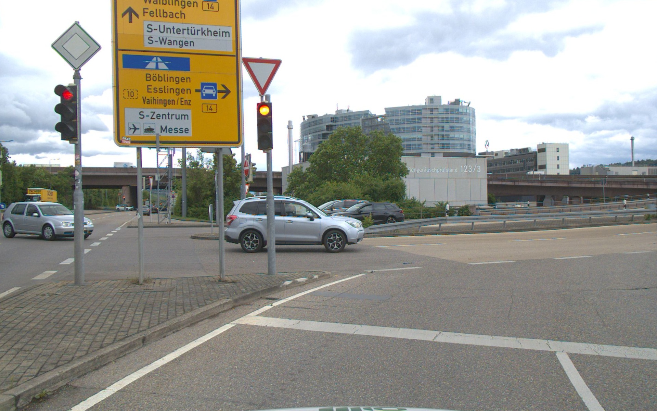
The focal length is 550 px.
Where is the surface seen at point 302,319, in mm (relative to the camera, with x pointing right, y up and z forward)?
(-411, -1449, 7169)

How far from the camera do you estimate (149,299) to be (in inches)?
316

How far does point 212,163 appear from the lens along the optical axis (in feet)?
211

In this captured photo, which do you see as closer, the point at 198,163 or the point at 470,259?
the point at 470,259

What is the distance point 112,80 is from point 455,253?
431 inches

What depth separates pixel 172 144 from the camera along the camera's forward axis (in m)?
9.97

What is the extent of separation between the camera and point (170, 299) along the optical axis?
26.7ft

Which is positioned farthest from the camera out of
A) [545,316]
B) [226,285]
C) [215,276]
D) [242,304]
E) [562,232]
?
[562,232]

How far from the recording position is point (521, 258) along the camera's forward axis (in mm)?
15156

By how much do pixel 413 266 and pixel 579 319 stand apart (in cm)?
633

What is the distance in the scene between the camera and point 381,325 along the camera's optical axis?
6820 millimetres

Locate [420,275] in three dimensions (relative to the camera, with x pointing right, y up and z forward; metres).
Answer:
(1.86, -1.50, 11.88)

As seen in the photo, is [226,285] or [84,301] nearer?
[84,301]

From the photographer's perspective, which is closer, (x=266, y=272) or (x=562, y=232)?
(x=266, y=272)

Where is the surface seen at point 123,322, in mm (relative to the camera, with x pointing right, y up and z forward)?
(-2438, -1332, 6410)

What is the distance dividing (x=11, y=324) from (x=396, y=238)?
18517 millimetres

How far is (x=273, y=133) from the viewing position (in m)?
10.9

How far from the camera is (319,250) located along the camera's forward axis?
684 inches

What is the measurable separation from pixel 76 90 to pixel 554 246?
1571 centimetres

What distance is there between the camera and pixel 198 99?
33.2ft

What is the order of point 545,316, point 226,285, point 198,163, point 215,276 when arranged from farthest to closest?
point 198,163
point 215,276
point 226,285
point 545,316

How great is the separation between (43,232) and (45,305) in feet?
53.6

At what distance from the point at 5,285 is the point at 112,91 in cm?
419
